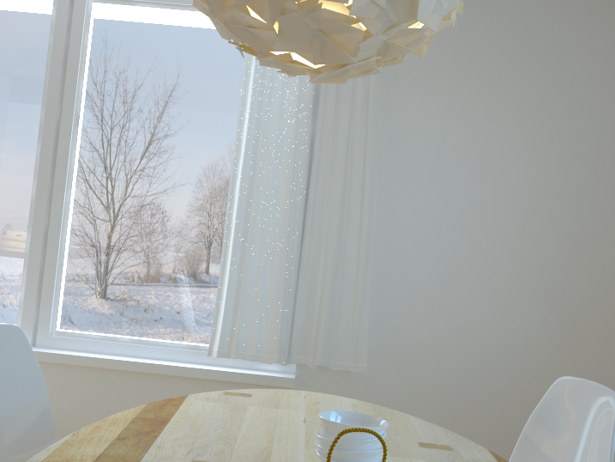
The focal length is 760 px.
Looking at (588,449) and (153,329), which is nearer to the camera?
(588,449)

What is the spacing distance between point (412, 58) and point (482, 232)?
949 mm

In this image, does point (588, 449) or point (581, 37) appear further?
point (581, 37)

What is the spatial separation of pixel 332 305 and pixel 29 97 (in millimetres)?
1930

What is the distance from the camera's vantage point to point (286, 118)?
3.78 m

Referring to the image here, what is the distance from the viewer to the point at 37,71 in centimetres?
395

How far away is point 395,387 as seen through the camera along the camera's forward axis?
12.7ft

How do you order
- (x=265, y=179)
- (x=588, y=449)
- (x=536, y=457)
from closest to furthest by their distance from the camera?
1. (x=588, y=449)
2. (x=536, y=457)
3. (x=265, y=179)

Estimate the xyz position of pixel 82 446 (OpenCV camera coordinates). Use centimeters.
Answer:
(-52, 50, 176)

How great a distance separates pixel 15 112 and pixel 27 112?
0.06m

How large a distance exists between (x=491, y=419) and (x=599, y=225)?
3.64 ft

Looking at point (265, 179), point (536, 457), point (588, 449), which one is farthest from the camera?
point (265, 179)

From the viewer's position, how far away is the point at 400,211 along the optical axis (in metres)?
3.86

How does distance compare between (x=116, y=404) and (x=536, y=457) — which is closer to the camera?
(x=536, y=457)

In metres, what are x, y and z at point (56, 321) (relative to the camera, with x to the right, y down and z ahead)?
(-1.31, 0.47, 3.93)

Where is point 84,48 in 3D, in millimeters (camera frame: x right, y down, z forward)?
(-1179, -963, 3939)

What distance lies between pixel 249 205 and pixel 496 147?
50.5 inches

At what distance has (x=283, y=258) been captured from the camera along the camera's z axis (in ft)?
12.2

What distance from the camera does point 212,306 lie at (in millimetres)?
3950

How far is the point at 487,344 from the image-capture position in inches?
152

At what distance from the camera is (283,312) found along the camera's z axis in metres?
3.72

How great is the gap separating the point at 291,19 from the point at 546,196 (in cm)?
278

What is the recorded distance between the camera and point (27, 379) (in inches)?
93.3
